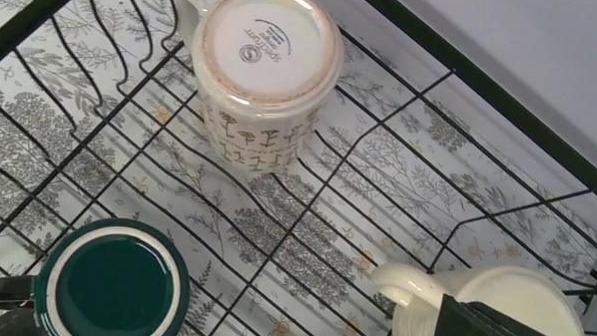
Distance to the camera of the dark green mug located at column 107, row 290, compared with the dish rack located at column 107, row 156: closer.
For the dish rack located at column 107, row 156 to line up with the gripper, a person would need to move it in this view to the right.
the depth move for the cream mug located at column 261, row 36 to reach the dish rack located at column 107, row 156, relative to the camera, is farther
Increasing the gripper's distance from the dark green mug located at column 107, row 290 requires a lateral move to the right.
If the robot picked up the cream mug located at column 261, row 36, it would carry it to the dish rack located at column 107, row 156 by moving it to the left in the frame.
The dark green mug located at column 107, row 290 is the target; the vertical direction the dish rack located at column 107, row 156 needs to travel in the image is down.
